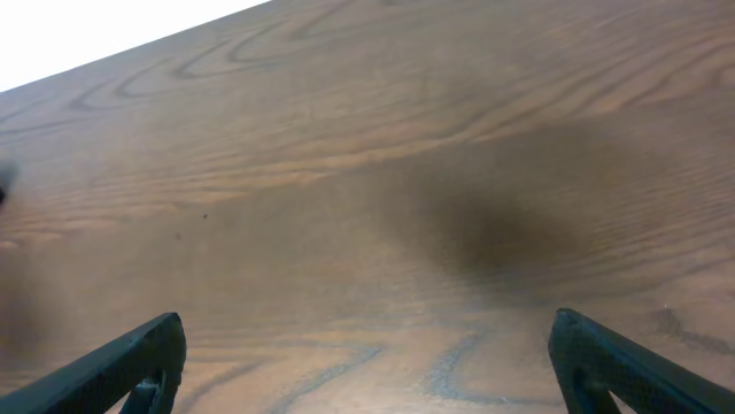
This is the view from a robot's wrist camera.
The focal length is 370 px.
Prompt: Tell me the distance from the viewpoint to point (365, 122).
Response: The camera is 421 millimetres from point (365, 122).

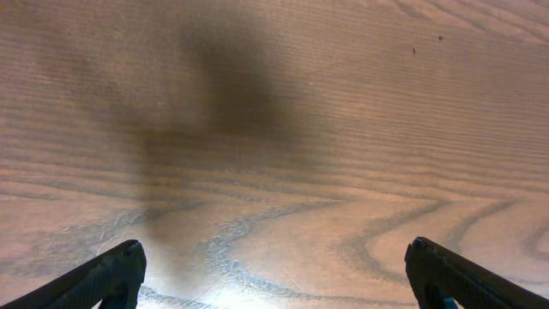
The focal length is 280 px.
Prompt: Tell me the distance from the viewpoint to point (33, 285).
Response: The camera is 169 millimetres from point (33, 285).

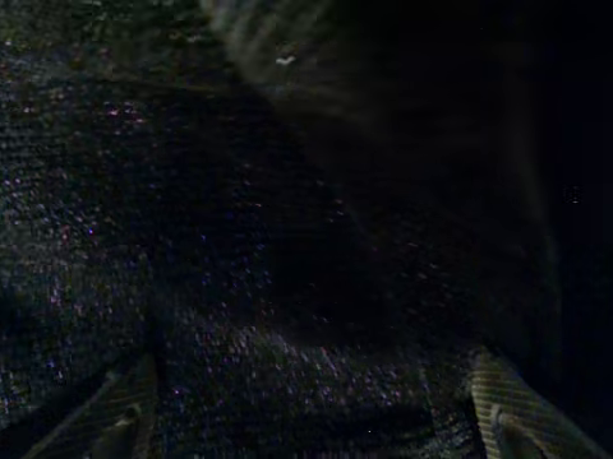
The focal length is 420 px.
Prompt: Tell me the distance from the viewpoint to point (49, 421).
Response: The camera is 62 millimetres from point (49, 421).

